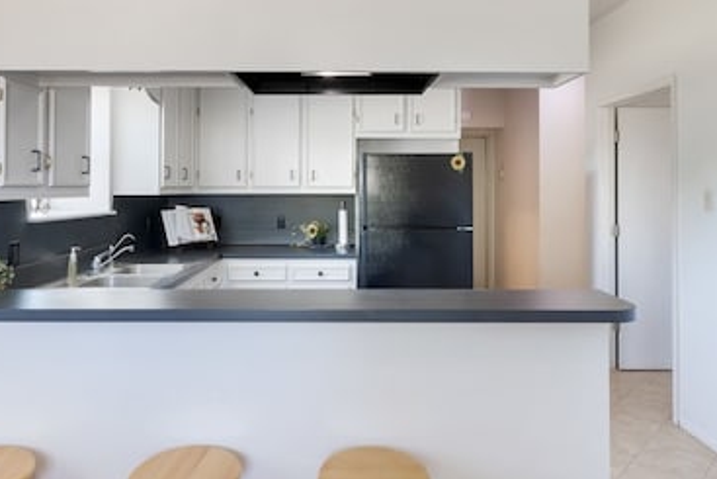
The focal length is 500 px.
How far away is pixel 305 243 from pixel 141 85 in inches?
89.6

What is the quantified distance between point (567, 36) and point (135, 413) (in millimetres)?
1817

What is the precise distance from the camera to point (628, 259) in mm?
3819

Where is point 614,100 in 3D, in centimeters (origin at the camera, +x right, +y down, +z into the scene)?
(182, -100, 352)

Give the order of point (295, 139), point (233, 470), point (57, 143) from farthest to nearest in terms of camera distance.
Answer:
point (295, 139) → point (57, 143) → point (233, 470)

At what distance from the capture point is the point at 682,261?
2990 millimetres

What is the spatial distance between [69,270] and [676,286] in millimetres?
3357

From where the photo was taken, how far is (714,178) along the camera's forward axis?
2688mm

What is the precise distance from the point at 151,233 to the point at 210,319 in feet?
7.92

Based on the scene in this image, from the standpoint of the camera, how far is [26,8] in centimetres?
153

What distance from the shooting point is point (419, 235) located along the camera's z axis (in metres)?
3.37

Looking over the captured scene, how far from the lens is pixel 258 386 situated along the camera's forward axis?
63.3 inches

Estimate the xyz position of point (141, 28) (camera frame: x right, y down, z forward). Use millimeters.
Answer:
(-711, -694, 1554)

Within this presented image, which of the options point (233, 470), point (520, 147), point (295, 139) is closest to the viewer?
point (233, 470)

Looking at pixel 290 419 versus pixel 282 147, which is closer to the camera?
pixel 290 419

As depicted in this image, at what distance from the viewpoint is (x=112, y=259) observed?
9.72ft

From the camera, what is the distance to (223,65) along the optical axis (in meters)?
1.58

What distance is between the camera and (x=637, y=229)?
149 inches

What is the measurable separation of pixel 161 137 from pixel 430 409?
7.58ft

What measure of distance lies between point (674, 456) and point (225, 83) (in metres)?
2.91

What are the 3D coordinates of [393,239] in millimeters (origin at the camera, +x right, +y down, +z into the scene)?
(230, -20, 3372)

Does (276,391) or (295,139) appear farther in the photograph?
(295,139)
